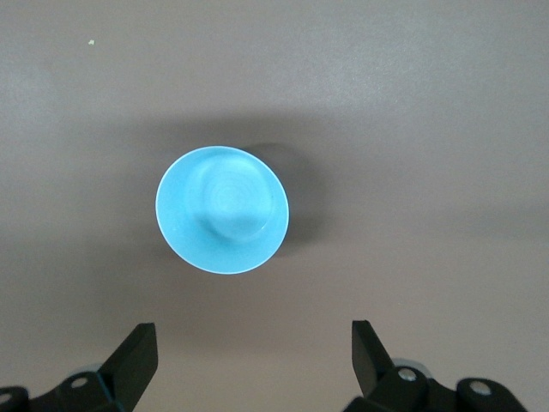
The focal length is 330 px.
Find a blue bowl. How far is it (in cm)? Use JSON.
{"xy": [221, 209], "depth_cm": 34.0}
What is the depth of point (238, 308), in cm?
37.4
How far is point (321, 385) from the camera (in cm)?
39.9
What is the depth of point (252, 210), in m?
0.34
